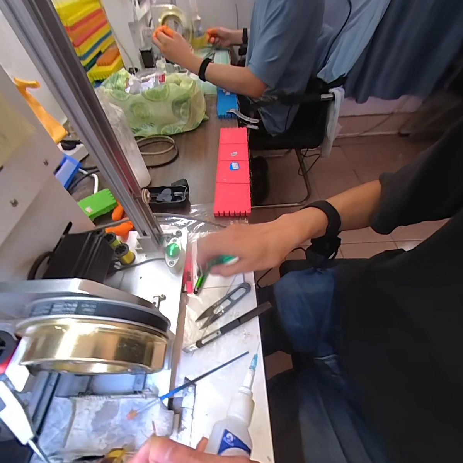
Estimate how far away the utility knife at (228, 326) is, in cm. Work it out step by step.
Opposite edges: (184, 352), (270, 304)
Physical size across the line of sight ≈ 15.3 cm
Size in the image = sqrt((270 - 184)^2 + (352 - 304)^2) = 98 px
Focal length ≈ 230 px
Distance = focal length * physical size / size in the image = 230 * 15.3 / 98 = 35.9 cm
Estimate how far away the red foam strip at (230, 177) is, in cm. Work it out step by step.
Opposite edges: (232, 127), (232, 217)
Physical size across the line of sight ≈ 23.6 cm
Size in the image = 217 - 127 = 90 px
Distance = focal length * physical size / size in the image = 230 * 23.6 / 90 = 60.3 cm
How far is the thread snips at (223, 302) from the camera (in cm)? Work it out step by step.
Opposite edges: (199, 328), (251, 288)
Physical size across the line of sight ≈ 10.7 cm
Size in the image = sqrt((251 - 199)^2 + (328 - 288)^2) = 66 px
Distance = focal length * physical size / size in the image = 230 * 10.7 / 66 = 37.3 cm
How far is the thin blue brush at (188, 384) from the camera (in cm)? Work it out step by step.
Opposite edges: (126, 418), (247, 351)
Physical size across the line of sight ≈ 18.2 cm
Size in the image = sqrt((247 - 126)^2 + (418 - 351)^2) = 138 px
Distance = focal length * physical size / size in the image = 230 * 18.2 / 138 = 30.3 cm
